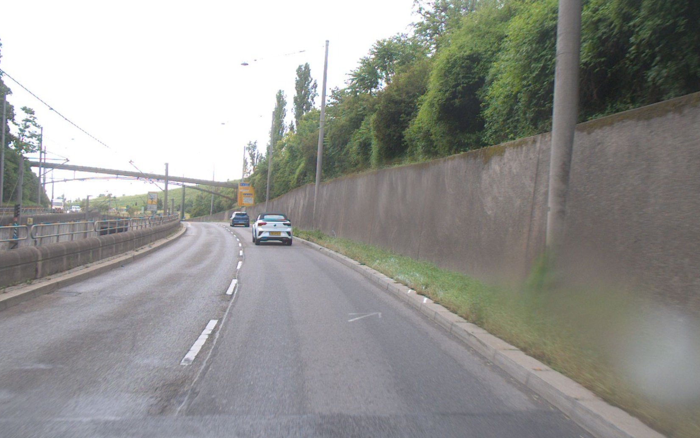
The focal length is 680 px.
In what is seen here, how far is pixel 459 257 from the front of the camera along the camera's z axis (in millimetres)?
14577

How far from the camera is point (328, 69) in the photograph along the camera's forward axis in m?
43.8

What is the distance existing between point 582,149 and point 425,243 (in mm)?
8685

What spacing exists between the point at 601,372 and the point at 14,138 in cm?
7633

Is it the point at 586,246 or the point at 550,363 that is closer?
the point at 550,363

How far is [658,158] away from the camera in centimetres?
740

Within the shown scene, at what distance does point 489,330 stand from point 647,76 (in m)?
4.91

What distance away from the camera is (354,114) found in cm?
4047

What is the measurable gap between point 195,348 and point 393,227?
584 inches

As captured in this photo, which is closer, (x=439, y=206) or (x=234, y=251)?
(x=439, y=206)

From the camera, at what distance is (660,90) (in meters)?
11.0

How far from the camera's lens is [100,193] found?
2660 inches

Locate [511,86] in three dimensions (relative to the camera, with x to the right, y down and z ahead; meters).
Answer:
(3.48, -2.71, 14.77)

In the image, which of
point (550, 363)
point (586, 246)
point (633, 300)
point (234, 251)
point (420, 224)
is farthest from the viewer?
point (234, 251)

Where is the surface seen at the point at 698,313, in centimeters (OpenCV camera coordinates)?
(321, 83, 634)

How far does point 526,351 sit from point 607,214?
2.31 m

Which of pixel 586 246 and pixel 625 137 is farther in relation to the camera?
pixel 586 246

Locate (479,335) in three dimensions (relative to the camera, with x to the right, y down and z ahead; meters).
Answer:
(1.53, 1.32, 8.11)

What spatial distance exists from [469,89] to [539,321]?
11.6 metres

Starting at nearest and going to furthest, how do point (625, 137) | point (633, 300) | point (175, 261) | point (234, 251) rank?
1. point (633, 300)
2. point (625, 137)
3. point (175, 261)
4. point (234, 251)

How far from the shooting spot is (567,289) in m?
9.20

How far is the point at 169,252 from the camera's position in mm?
24598

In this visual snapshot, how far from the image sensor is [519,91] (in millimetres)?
14743
